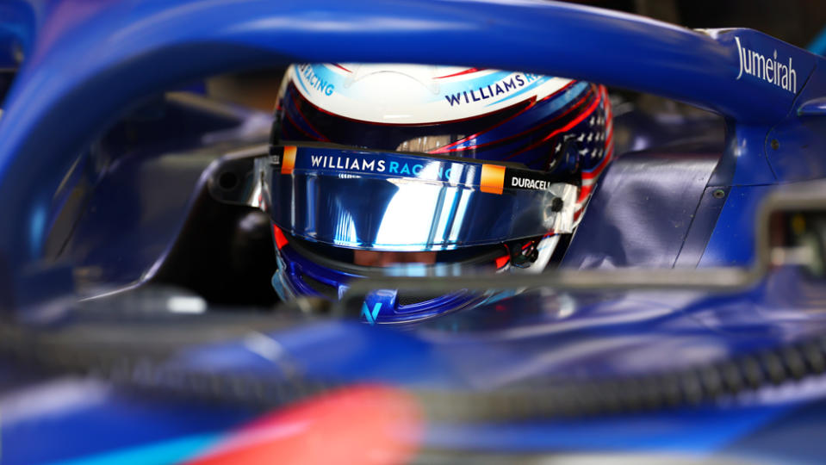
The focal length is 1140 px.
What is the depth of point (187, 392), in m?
0.597
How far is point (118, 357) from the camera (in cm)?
61.3
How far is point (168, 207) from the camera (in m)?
1.080
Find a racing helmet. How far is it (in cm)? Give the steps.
Position in the image: (427, 175)
Edges: (267, 206), (611, 144)
Size in the image = sqrt((611 - 267)**2 + (206 - 144)**2) = 350 px
True size ~ 29.0 cm
Distance = focal length * true size / size in the image = 1140 * 29.0 / 350 = 94.5 cm
